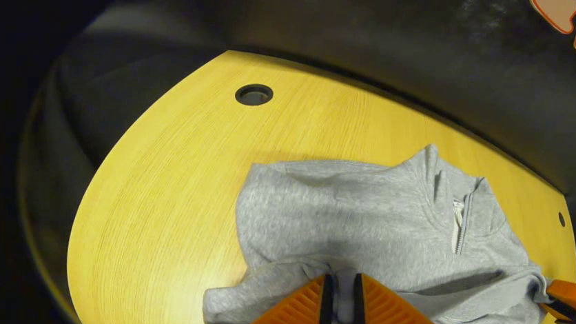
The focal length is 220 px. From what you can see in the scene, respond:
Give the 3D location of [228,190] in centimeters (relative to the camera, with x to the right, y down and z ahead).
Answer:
(-6.0, 3.0, 21.3)

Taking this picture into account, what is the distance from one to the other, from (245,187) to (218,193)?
0.110 ft

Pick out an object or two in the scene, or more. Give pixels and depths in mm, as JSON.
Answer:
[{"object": "yellow wooden table", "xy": [168, 175], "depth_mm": 217}, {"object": "grey zip-neck sweatshirt", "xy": [354, 223], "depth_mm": 188}]

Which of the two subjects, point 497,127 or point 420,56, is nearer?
point 420,56

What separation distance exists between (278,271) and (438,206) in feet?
0.650

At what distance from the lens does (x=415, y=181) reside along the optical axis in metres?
0.224

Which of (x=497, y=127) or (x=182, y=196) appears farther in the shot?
(x=497, y=127)

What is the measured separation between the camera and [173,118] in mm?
265

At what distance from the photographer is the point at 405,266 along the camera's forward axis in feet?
0.543

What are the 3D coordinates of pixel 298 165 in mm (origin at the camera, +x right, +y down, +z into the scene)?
(11, 4, 226)

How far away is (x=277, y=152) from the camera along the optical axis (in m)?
0.249

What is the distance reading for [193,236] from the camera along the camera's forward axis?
0.595 feet

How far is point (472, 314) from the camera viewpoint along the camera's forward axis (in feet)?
0.346

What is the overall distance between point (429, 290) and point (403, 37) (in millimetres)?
345

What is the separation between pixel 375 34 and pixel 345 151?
18.5 cm

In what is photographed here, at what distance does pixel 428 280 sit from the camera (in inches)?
6.17

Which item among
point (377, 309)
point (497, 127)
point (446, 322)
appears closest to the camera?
point (377, 309)

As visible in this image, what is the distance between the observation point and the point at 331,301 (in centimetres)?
9.3
